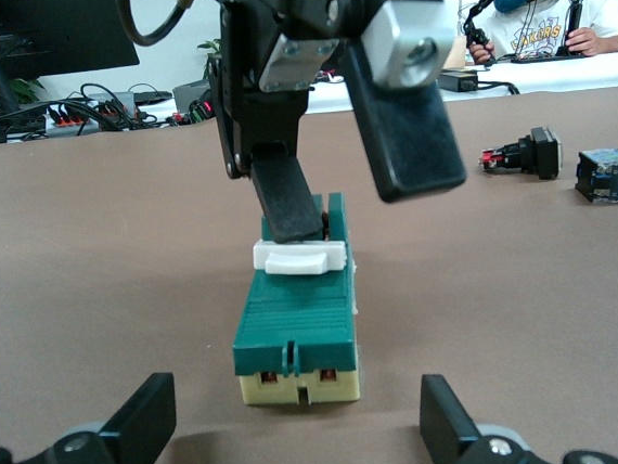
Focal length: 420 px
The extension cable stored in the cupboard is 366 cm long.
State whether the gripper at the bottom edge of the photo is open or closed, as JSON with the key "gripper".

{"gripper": "open"}

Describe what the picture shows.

A robot gripper's fingers are at a green and cream electrical device with a white slider on a brown tabletop, with other small components, cables and a person in the background.

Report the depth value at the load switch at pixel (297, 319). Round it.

The camera is 6 inches from the load switch at pixel (297, 319).

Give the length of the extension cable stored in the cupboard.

366 cm

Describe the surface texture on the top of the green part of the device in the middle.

Parallel raised ridges

